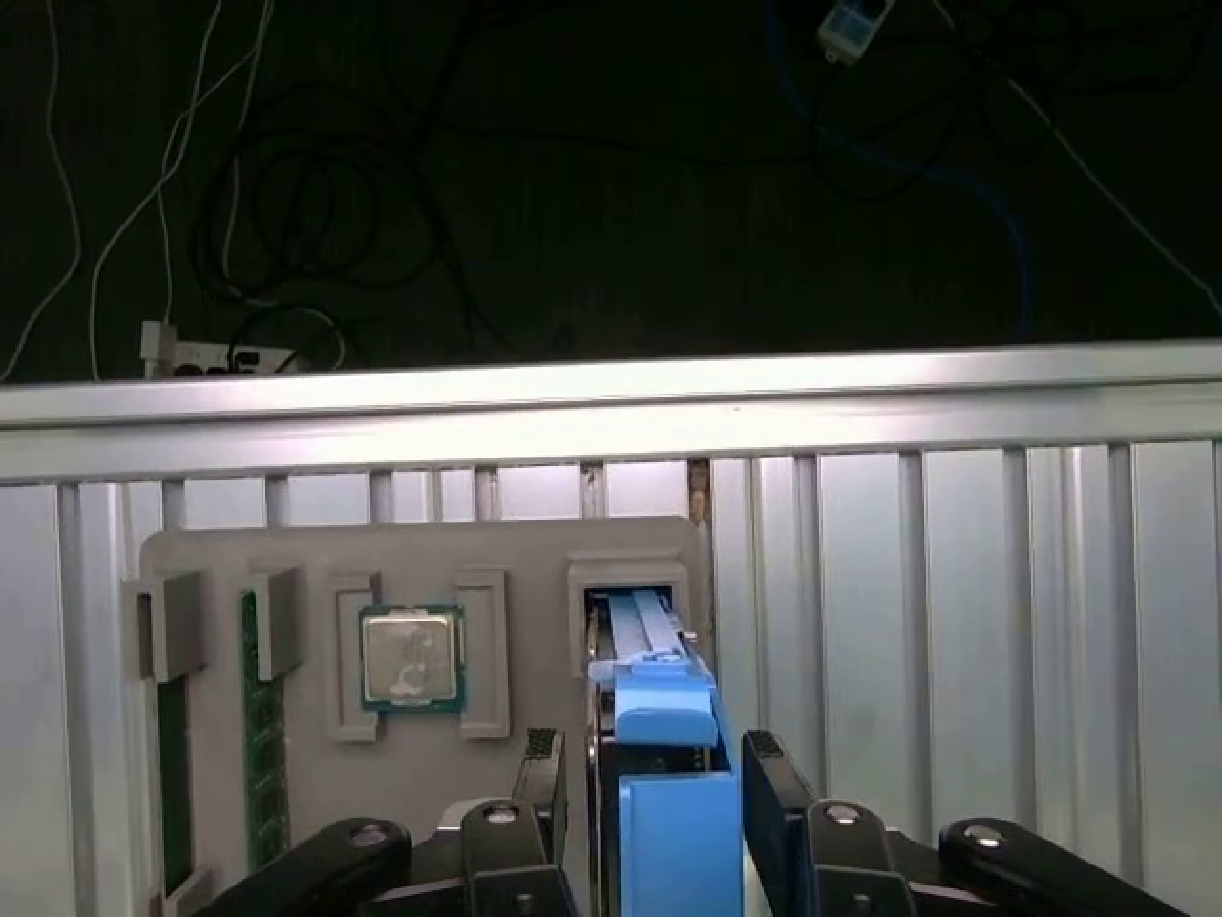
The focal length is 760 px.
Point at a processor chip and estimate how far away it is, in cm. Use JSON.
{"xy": [411, 660], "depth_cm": 26.3}
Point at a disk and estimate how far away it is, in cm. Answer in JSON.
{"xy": [667, 713], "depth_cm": 12.9}
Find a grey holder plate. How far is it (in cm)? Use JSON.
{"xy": [518, 554], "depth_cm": 27.4}
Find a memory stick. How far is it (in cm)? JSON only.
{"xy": [258, 734], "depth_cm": 25.5}
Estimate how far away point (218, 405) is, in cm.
28.2
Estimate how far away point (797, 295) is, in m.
1.10
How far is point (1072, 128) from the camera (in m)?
1.09
